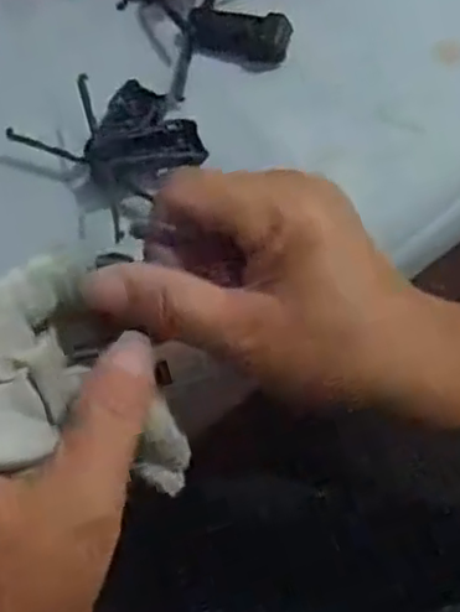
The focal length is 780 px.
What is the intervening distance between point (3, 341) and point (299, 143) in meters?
0.179

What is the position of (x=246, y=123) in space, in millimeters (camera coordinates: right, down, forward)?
(8, -87, 368)

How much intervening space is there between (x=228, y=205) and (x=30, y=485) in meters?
0.101

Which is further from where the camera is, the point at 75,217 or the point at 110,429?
the point at 75,217

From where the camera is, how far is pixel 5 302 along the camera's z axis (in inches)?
9.83

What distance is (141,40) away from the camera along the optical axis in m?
0.386

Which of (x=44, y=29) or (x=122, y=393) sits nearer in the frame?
(x=122, y=393)

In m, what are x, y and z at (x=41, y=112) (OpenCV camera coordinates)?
(-0.090, -0.093, 0.381)

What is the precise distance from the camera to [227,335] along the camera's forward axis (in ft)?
0.811

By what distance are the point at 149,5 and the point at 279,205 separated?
199 millimetres

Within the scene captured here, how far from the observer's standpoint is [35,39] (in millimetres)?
397

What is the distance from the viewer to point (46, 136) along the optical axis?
37.4 centimetres

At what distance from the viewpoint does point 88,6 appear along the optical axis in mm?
397

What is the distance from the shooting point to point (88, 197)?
0.365 m

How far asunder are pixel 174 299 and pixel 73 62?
193mm

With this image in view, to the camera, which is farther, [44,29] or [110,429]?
[44,29]

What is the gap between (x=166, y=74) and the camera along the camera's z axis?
0.375m

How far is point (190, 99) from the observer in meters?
0.370

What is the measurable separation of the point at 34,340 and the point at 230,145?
0.502 feet

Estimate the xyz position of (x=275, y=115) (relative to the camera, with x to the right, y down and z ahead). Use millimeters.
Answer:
(22, -91, 369)
